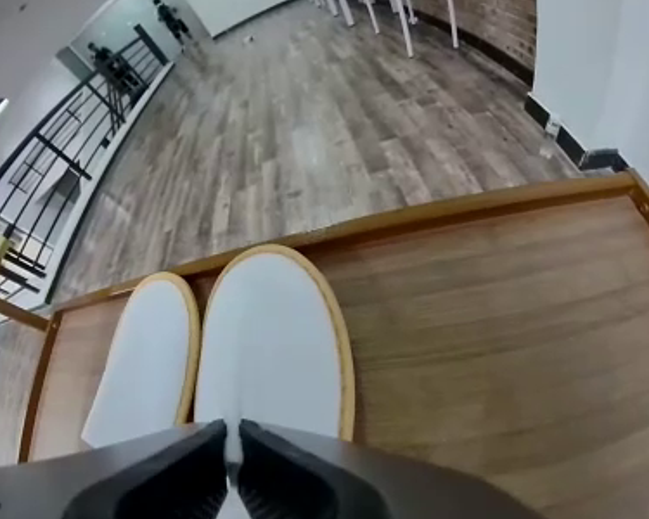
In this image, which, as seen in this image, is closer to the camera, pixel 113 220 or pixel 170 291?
pixel 170 291

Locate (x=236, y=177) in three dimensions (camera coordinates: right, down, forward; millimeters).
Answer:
(-482, -486, 1440)

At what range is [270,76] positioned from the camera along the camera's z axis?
214.4cm

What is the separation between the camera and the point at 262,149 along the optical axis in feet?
4.97

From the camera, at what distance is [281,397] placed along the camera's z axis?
0.12 m

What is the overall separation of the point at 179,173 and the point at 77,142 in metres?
2.47

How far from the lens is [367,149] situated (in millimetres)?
1263

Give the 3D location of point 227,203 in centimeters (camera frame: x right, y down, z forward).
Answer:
(-50.0, -31.3, 133.5)

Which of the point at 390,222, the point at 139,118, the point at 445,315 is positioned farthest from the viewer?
the point at 139,118

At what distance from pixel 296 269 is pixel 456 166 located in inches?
45.40

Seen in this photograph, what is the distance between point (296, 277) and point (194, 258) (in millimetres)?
1204

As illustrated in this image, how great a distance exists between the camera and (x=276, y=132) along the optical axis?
157.5 cm

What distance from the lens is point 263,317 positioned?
13.5 centimetres

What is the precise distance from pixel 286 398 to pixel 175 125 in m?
3.04

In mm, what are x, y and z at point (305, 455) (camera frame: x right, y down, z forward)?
(-2, 65, 75)

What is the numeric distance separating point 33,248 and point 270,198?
264.6cm

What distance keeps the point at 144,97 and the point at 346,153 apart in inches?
176.34

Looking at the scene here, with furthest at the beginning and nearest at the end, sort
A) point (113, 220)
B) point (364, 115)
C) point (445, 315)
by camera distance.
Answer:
point (113, 220), point (364, 115), point (445, 315)

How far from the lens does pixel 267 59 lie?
246.4cm

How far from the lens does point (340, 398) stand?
0.391 ft

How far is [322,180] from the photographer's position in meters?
1.23

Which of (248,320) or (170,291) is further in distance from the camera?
(170,291)
